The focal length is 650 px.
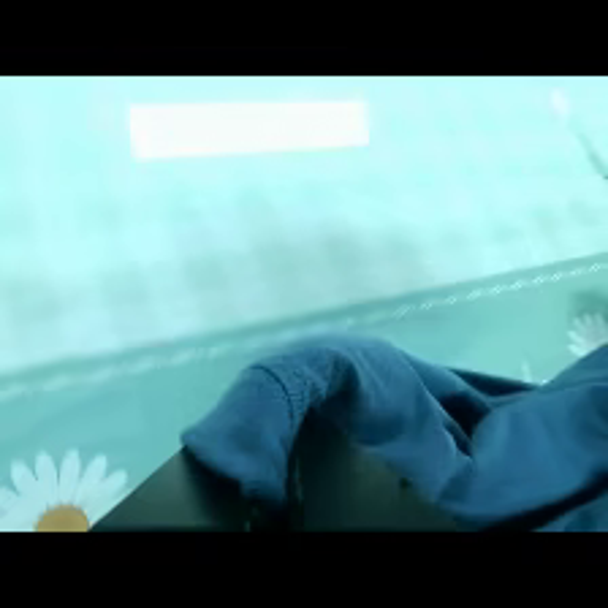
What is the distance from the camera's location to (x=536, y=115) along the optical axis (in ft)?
2.944

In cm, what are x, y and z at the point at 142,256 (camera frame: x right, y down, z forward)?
(-12.7, -5.2, 58.9)

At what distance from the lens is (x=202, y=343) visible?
1.872ft

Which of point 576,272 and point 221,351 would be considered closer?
point 221,351

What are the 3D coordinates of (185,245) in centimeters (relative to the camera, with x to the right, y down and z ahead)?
(-9.1, -6.5, 61.1)

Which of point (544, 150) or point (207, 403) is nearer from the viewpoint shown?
point (207, 403)

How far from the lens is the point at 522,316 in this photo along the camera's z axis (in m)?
0.733

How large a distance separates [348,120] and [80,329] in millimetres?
409

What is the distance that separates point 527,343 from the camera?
2.358ft

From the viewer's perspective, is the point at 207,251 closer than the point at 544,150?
Yes

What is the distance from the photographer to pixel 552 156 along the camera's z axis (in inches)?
34.38

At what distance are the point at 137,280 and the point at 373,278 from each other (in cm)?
24.4

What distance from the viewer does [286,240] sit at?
2.157 ft

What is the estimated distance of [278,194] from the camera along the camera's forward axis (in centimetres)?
68.2

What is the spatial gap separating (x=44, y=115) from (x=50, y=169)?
0.059 m

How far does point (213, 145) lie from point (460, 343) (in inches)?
13.02

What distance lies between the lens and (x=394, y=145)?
77.1cm

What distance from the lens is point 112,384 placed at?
0.522 m

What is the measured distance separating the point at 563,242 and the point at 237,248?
0.432 meters

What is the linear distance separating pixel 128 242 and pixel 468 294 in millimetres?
367

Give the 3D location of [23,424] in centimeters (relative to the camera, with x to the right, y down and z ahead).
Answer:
(-19.2, 8.1, 48.0)
